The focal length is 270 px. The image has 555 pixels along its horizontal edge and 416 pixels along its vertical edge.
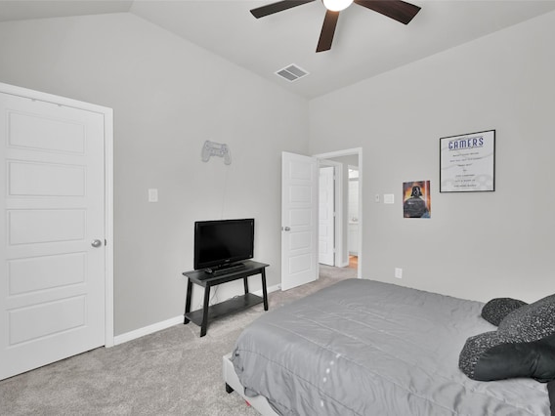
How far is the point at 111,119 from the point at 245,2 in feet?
5.29

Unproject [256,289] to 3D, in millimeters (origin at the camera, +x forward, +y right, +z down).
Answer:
(3776, -298, 1142)

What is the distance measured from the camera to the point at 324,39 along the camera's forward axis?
7.87ft

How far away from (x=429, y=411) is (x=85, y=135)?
2.93 metres

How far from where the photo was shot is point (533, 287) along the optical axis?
2699 mm

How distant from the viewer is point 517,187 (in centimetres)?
276

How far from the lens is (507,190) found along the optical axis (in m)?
2.82

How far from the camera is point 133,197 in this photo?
2622mm

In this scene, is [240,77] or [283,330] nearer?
[283,330]

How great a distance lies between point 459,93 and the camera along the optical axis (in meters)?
3.11

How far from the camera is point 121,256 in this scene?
256cm

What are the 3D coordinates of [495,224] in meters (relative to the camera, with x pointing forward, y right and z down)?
(2.90, 2.33, 0.17)

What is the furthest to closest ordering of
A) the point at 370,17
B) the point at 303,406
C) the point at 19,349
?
the point at 370,17
the point at 19,349
the point at 303,406

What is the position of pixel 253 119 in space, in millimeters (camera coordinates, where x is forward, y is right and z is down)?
(3756, -337, -1231)

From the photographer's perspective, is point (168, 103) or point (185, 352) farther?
point (168, 103)

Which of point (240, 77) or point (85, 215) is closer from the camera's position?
point (85, 215)

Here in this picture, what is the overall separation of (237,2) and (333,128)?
92.4 inches

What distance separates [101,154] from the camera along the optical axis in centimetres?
241

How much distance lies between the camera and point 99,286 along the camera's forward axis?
2.43 metres

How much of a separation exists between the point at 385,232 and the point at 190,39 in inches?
134

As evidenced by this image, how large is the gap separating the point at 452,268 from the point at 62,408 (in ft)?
12.4

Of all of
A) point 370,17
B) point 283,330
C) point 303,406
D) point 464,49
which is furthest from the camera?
point 464,49

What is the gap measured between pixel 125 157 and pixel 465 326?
2974 mm
